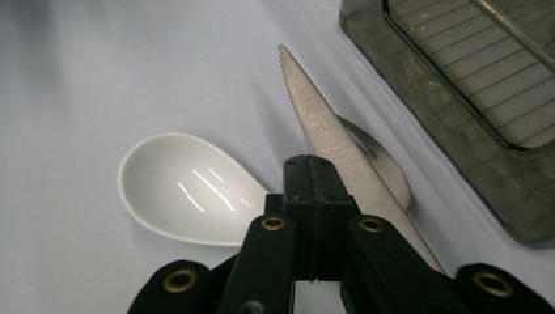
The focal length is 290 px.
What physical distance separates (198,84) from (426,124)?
0.386 ft

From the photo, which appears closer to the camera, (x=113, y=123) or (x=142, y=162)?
(x=142, y=162)

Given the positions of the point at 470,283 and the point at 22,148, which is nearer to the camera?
the point at 470,283

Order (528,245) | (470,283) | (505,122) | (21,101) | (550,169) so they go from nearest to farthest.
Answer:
1. (470,283)
2. (550,169)
3. (528,245)
4. (505,122)
5. (21,101)

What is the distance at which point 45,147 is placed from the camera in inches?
5.69

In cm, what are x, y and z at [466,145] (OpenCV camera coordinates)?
(7.8, -0.5, 11.6)

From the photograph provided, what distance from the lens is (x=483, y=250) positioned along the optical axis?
0.373 feet

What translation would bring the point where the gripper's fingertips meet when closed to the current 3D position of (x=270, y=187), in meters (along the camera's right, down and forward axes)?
(-0.012, 0.007, 0.017)

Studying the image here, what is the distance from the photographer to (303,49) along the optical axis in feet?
0.526

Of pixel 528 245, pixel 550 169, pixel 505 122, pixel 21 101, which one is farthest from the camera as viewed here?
pixel 21 101

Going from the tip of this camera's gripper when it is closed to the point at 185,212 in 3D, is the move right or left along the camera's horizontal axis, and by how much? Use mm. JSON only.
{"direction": "left", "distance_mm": 50}

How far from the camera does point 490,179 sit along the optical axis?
4.43 inches

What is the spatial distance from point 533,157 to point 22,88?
242 mm

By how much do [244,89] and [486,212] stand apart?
12.6cm

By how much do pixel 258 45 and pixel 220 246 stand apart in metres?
0.112

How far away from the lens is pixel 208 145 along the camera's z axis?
0.135 meters

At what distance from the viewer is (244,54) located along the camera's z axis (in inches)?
6.35

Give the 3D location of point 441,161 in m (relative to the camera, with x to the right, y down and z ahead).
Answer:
(0.075, 0.002, 0.129)

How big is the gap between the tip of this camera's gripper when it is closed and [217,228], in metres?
0.044

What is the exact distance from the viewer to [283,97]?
0.486ft

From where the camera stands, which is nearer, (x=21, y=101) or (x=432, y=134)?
(x=432, y=134)

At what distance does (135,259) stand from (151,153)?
46 mm

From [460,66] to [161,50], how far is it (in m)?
0.166

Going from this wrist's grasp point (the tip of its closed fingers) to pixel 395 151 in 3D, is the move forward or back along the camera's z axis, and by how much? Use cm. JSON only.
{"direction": "forward", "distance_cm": 2.0}

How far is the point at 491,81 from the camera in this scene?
0.145 meters

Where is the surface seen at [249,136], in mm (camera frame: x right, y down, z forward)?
(-14, -10, 140)

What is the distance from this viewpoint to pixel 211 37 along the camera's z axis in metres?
0.168
